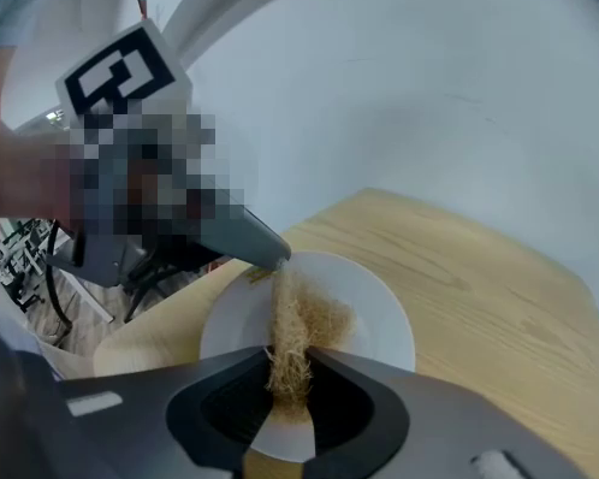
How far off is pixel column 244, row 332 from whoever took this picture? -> About 0.129 m.
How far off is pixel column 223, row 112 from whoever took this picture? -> About 0.672 m.
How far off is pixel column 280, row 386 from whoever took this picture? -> About 0.077 m.
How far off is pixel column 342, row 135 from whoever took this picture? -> About 0.434 m.
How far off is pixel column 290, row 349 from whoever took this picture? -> About 0.087 m.
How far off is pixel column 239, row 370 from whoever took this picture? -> About 0.063 m.
